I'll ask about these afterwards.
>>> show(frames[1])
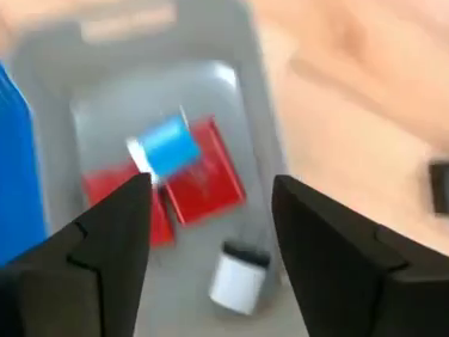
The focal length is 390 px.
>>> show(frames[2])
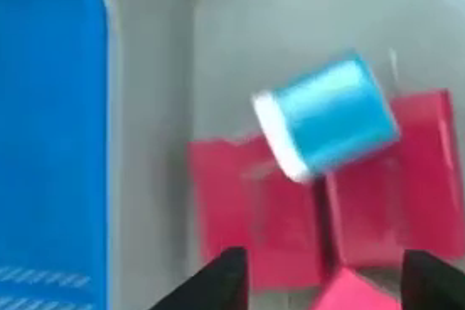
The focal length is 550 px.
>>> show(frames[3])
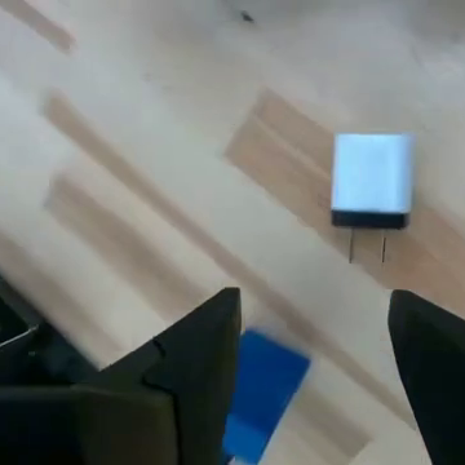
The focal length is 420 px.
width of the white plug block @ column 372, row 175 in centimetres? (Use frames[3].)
Somewhere near 2.9 cm.
